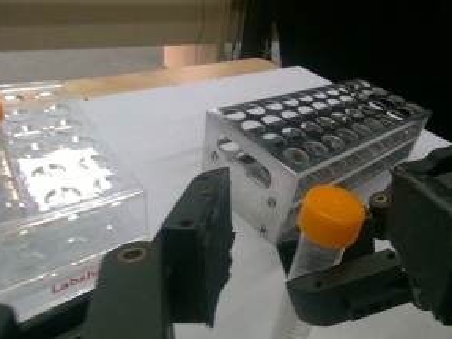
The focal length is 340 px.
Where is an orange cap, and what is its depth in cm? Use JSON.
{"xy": [333, 215], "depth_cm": 12.0}
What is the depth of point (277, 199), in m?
0.26
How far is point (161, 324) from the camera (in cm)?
5.6
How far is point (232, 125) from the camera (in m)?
0.27
